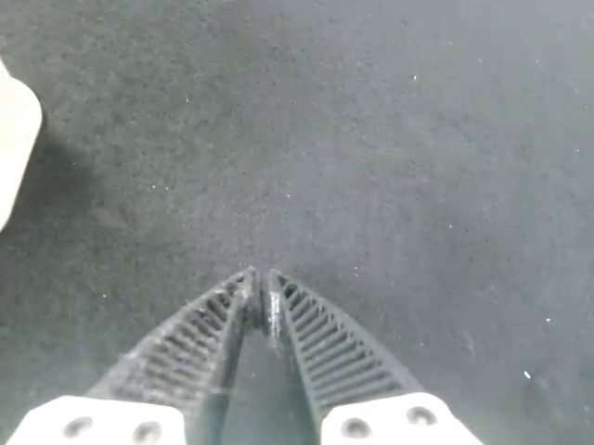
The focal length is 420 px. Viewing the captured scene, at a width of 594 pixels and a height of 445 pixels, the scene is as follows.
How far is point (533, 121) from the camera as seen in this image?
233mm

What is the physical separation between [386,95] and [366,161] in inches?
1.60

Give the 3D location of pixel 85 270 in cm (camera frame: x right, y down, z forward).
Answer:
(-7.4, 1.6, 14.4)

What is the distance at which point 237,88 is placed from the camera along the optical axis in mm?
184

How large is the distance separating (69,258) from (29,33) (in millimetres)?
94

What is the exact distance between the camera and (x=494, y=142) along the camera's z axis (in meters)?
0.219

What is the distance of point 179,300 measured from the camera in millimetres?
149

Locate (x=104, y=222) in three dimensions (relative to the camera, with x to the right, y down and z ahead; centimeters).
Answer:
(-7.1, 0.0, 15.0)

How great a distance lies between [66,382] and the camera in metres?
0.132

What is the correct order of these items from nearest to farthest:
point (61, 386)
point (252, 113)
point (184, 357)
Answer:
1. point (184, 357)
2. point (61, 386)
3. point (252, 113)

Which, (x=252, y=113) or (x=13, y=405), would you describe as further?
(x=252, y=113)

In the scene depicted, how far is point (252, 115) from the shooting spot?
0.598 ft

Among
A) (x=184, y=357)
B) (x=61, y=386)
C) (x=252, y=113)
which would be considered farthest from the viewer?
(x=252, y=113)

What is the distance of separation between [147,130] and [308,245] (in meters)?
0.079

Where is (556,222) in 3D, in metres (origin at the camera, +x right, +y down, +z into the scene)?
(0.129, 0.000, 0.214)

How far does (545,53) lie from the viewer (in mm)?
254

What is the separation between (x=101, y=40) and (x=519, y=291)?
213 millimetres

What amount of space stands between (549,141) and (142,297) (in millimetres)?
221

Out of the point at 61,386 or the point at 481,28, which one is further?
the point at 481,28

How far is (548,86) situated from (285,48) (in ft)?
0.521

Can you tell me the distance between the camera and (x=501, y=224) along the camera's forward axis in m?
0.204

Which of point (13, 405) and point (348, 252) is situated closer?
point (13, 405)

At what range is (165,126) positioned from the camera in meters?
0.169
